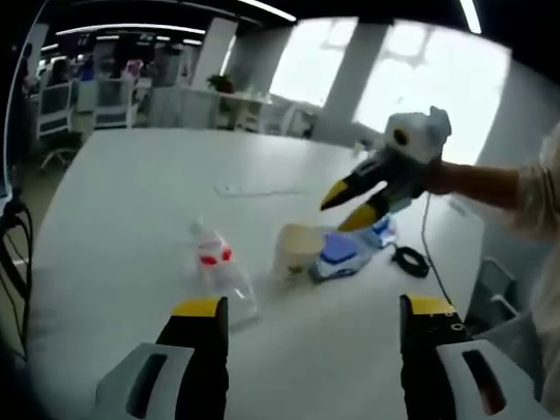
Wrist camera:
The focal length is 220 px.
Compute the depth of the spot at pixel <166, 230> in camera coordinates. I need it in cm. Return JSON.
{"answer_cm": 36.6}
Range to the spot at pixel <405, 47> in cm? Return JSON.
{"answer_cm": 192.4}
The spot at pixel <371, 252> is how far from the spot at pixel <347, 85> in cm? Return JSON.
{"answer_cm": 310.7}
